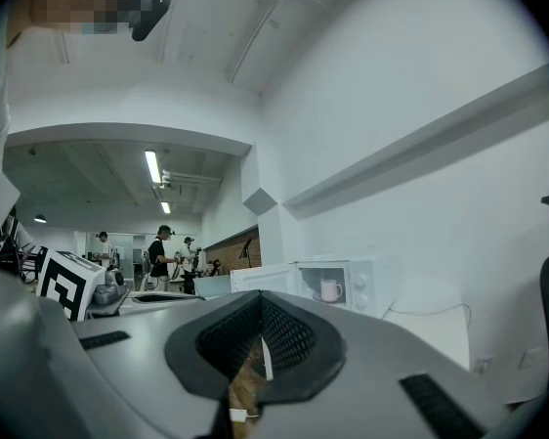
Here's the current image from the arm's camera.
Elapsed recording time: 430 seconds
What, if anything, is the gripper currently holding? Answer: The gripper does not appear to be holding anything.
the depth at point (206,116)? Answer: 46.5 inches
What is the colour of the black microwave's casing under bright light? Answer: The microwave is white, not black.
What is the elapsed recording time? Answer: 430 seconds
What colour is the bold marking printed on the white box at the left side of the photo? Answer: Black
